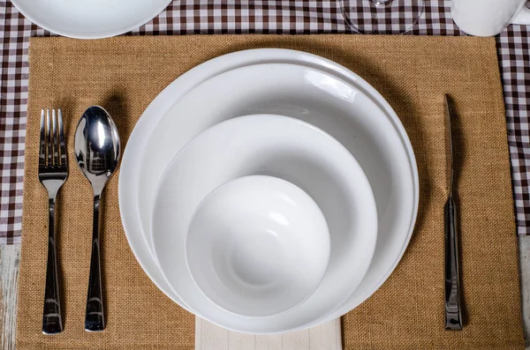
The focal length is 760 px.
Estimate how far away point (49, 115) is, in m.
0.717
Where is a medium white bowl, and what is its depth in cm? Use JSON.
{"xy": [286, 164], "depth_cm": 65.2}
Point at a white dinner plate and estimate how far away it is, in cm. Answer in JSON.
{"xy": [246, 59], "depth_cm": 68.6}
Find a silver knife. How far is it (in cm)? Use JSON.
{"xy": [450, 245], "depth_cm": 70.1}
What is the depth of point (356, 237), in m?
0.642
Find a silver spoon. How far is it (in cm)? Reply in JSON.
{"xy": [97, 173], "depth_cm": 70.8}
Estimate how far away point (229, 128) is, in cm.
63.2
